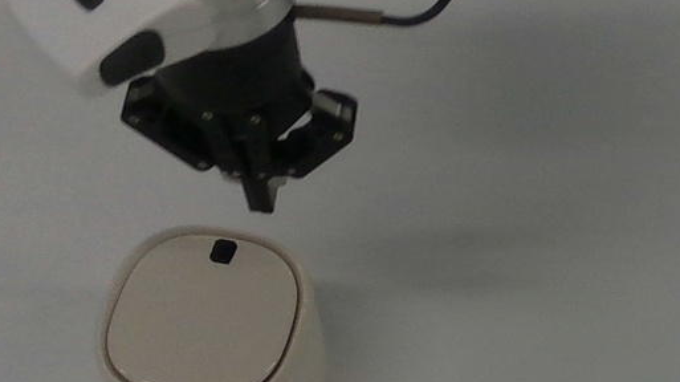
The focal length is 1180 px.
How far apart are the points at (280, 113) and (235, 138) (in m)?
0.039
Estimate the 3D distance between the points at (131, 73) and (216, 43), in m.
0.041
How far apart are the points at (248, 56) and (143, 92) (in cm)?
10.7
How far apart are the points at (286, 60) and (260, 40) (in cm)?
3.0
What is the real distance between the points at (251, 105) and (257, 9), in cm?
6.9
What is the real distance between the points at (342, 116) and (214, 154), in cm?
7.7
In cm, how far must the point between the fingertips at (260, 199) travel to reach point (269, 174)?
5.0
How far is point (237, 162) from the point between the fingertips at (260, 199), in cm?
5.5
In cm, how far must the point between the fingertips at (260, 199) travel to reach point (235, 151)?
6.1
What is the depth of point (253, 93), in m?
0.591
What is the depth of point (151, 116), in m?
0.652
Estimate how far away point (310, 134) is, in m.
0.651
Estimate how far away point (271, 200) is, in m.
0.719
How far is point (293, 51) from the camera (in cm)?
60.4
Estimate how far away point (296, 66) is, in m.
0.613
